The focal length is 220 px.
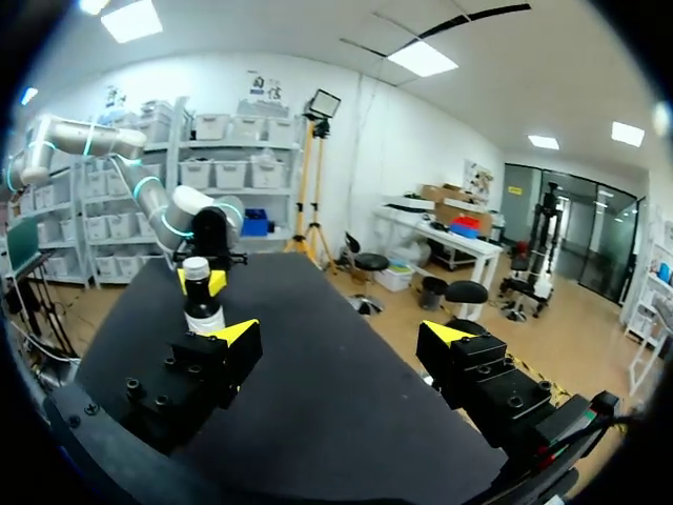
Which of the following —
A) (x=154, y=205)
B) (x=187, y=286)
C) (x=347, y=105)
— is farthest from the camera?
(x=347, y=105)

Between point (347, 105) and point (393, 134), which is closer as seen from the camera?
point (347, 105)

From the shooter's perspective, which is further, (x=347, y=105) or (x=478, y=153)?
(x=478, y=153)

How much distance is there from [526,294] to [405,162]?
2.334 metres

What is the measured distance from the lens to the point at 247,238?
187.7 cm

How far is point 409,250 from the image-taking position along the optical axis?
281.8 centimetres

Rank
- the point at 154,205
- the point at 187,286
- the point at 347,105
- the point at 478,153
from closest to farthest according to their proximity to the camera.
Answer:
the point at 187,286, the point at 154,205, the point at 347,105, the point at 478,153

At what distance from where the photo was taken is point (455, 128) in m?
3.108

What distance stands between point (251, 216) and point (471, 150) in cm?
397.2

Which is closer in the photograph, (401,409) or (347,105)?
(401,409)

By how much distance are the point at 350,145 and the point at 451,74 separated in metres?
1.586

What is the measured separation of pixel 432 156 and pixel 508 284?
220.2cm

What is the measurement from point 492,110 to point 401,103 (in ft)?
4.772

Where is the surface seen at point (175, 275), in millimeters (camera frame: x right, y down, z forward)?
(-571, 92, 600)

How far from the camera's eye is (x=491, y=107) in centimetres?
216.9

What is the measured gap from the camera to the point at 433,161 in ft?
10.200

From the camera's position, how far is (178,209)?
0.417 meters

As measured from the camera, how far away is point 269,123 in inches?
65.44

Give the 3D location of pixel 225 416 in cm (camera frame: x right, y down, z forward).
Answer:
(-17.2, 24.9, 22.4)

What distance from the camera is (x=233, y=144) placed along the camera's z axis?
1.582m

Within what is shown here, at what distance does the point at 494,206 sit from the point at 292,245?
4821 millimetres

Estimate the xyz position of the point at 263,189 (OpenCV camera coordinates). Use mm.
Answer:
(-679, -507, 1800)

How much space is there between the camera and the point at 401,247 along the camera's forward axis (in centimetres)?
301.0
